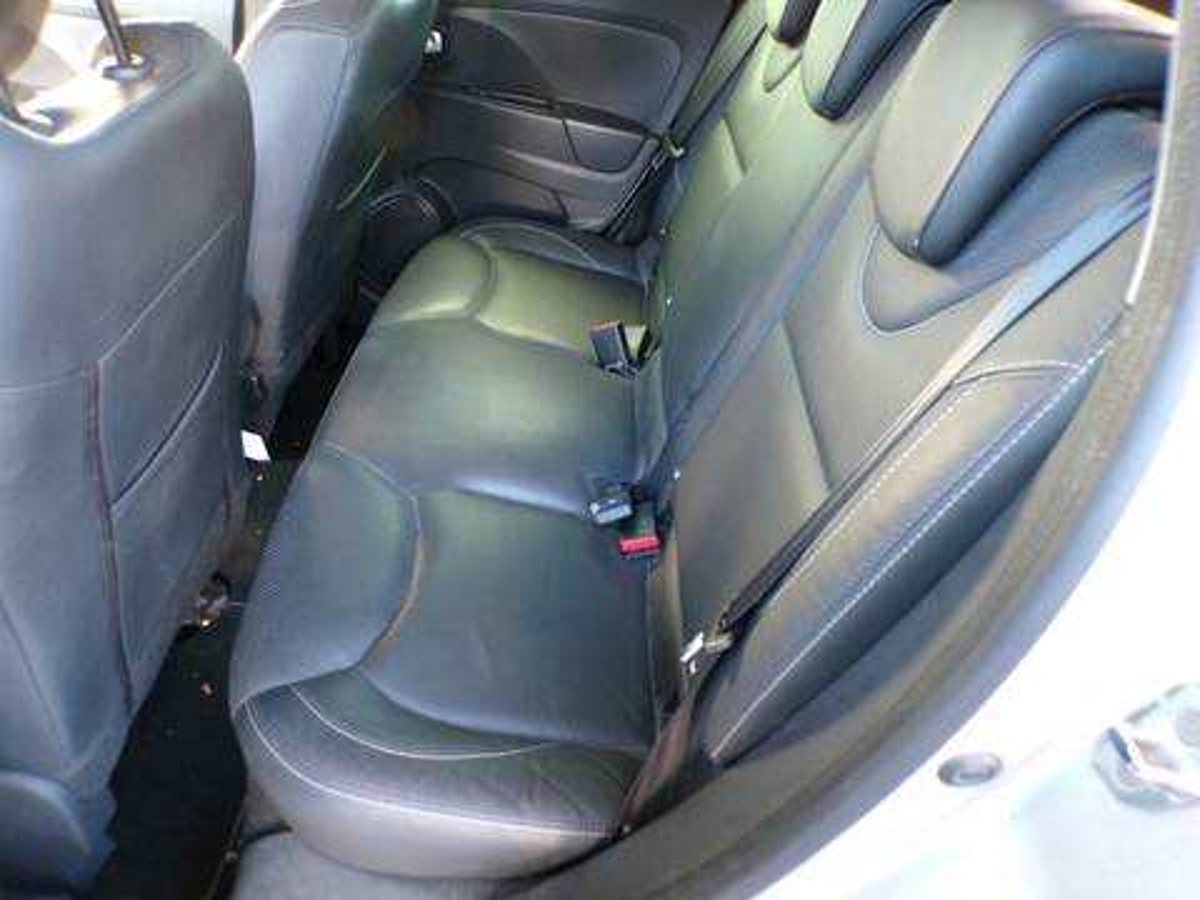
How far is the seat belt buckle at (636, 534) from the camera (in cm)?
115.0
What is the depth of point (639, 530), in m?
1.135
